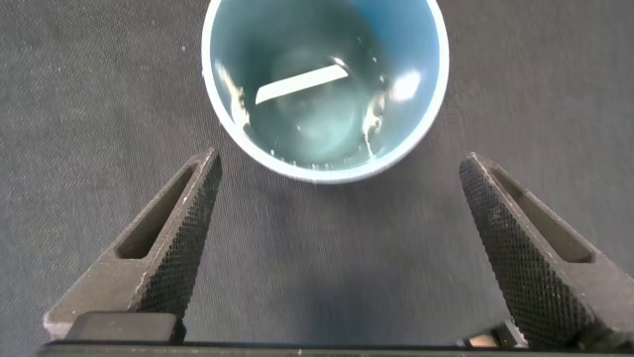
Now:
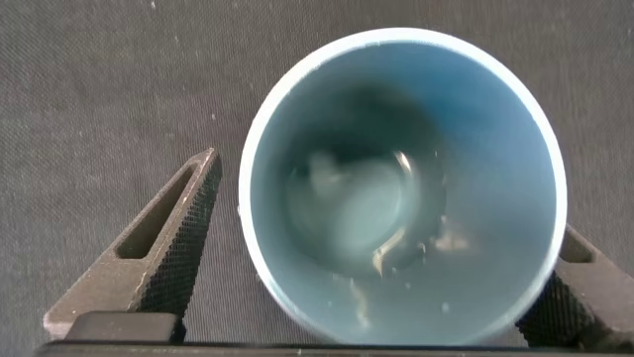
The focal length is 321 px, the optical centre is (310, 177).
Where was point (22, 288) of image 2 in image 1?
[23, 212]
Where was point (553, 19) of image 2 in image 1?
out of view
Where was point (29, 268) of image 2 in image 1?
[27, 194]
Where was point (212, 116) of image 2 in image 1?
[182, 48]
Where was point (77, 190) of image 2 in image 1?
[63, 122]
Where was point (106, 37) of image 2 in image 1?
out of view
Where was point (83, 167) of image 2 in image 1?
[66, 100]
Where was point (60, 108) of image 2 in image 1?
[37, 45]
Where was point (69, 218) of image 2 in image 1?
[59, 148]
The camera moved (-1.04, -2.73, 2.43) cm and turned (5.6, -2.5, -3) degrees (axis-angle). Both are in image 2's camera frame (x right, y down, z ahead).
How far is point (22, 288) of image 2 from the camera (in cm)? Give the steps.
In image 1: (23, 212)
Lens distortion: small
Without the rotation = (23, 212) rotated by (-5.6, 2.5, 3) degrees = (42, 228)
Shift in y = 228 - 288 = -60 px
Pixels from centre = 228 - 177 = 51 px
Depth = (focal length · move down - pixels from centre · move ahead) / shift = (321 · (-2.73) - 51 · 2.43) / (-60) = (-876.33 - 123.93) / (-60) = -1000.26 / (-60) = 16.7 cm
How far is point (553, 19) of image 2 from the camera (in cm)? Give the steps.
In image 1: out of view, so can't triangulate
Depth by eye ≈ 17.0 cm
